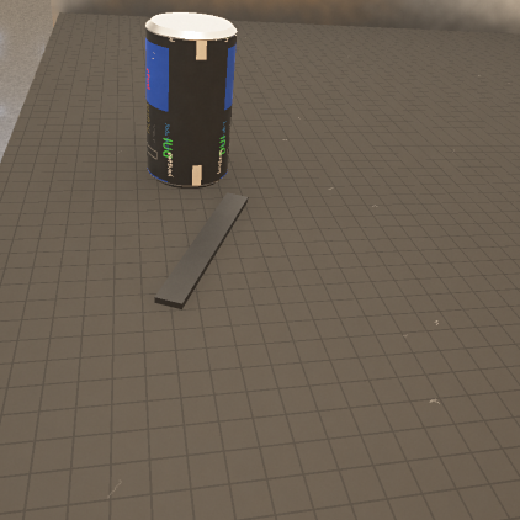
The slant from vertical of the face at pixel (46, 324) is 90°.
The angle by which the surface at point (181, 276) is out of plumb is 90°.
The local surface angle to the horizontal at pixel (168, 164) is 90°.
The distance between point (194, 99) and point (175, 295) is 152 mm.
